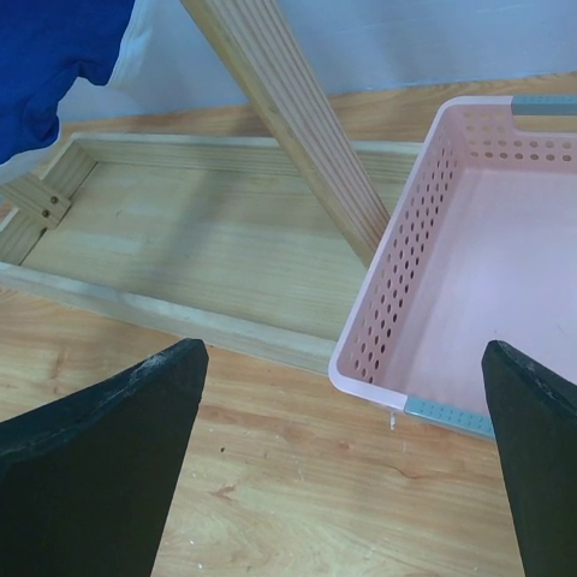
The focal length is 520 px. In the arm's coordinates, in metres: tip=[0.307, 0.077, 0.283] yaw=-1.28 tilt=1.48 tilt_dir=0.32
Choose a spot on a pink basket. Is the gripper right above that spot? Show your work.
Pink basket: pixel (400, 277)
Spot straight below the gripper: (476, 525)
Error right in the picture ≈ -0.036 m
Error up in the picture ≈ 0.191 m
Picture right, in the arm's axes = (cos(yaw), sin(yaw)) = (cos(-1.28), sin(-1.28)) = (0.287, -0.958)
Picture up, in the arm's axes = (-sin(yaw), cos(yaw)) = (0.958, 0.287)
Move = error right · picture right + error up · picture up = -0.036 · (0.287, -0.958) + 0.191 · (0.958, 0.287) = (0.173, 0.089) m
Goal = tip + move = (0.307, 0.077) + (0.173, 0.089) = (0.480, 0.166) m
Length of the move = √(0.173² + 0.089²) = 0.195 m
Lined up (within 0.02 m)? 0.195 ≥ 0.02, so no
